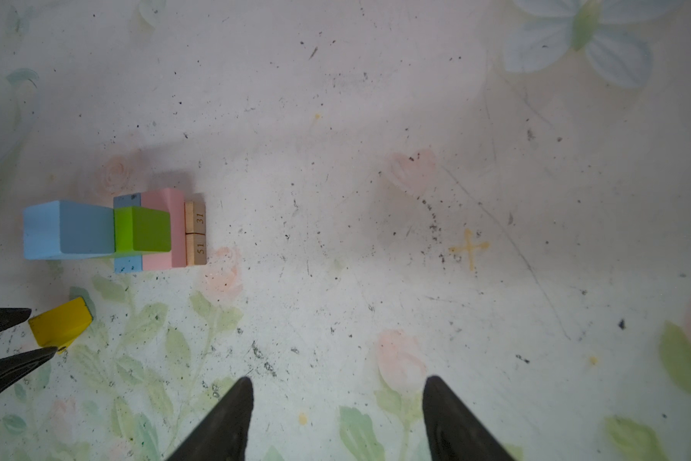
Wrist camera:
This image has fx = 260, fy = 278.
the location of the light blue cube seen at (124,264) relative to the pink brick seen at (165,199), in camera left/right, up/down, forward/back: 38mm left, 49mm down and 7mm forward
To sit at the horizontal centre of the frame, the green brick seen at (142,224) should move right.
